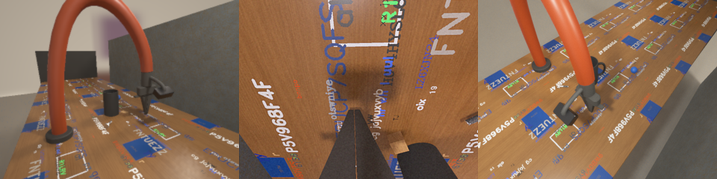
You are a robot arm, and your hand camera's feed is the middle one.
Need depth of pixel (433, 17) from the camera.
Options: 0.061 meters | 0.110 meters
0.110 meters
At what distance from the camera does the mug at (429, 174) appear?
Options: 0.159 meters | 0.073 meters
0.159 meters
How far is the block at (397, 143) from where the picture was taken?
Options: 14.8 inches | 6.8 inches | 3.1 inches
6.8 inches
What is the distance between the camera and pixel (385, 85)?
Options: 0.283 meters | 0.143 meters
0.143 meters
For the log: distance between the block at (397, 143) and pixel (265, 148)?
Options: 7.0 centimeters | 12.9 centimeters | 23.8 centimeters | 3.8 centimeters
23.8 centimeters
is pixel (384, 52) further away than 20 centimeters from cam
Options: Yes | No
No
